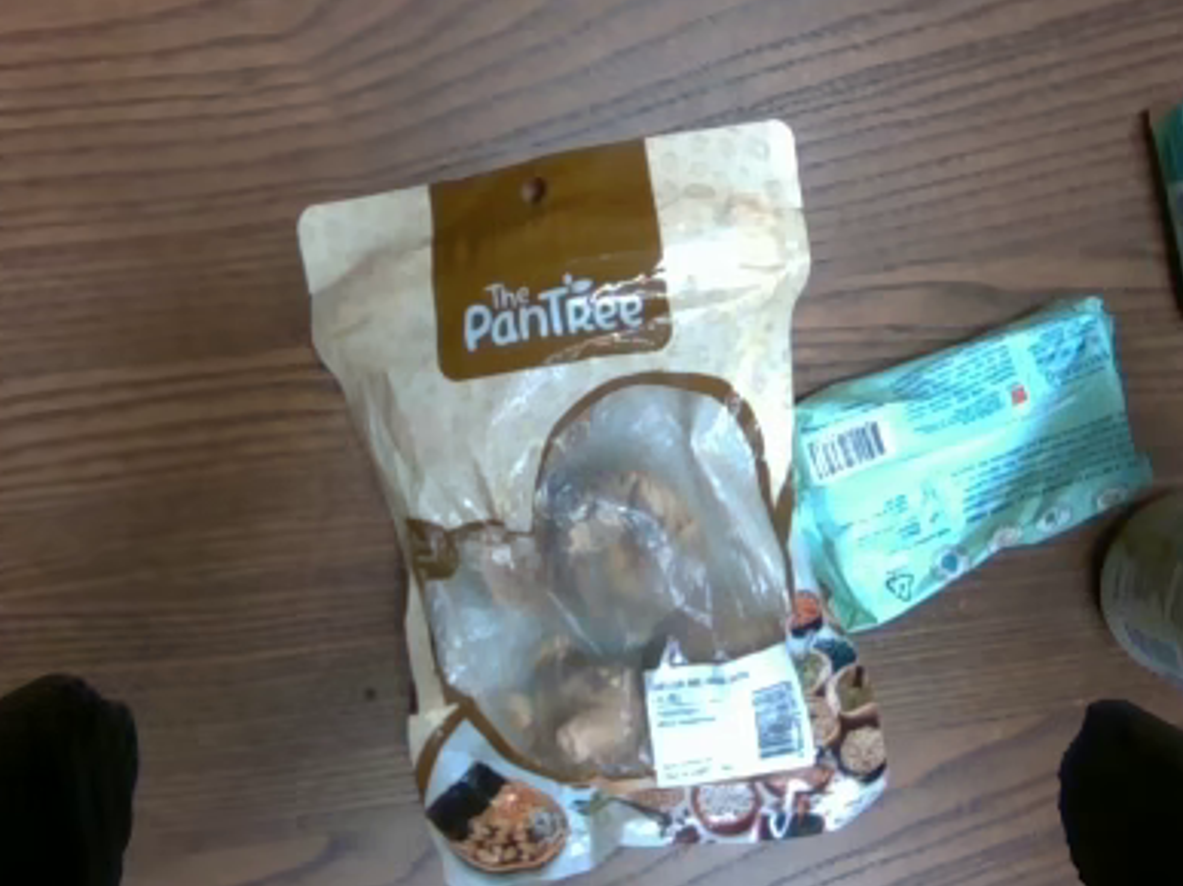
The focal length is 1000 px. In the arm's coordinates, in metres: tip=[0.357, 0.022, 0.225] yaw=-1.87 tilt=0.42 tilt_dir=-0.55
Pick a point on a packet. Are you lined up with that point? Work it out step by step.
Packet: at (551, 297)
Where the gripper would land: (515, 467)
Offset right in the image ≈ 0.010 m
Offset up in the image ≈ 0.050 m
Image right, in the arm's axes = (cos(yaw), sin(yaw)) = (cos(-1.87), sin(-1.87)) = (-0.295, -0.956)
Image up, in the arm's axes = (-sin(yaw), cos(yaw)) = (0.956, -0.295)
Move = offset right · image right + offset up · image up = 0.010 · (-0.295, -0.956) + 0.050 · (0.956, -0.295) = (0.045, -0.024) m
New position = tip + move = (0.357, 0.022) + (0.045, -0.024) = (0.402, -0.002) m
Length of the move = √(0.045² + (-0.024)²) = 0.051 m
Lined up (within 0.02 m)? 0.051 ≥ 0.02, so no
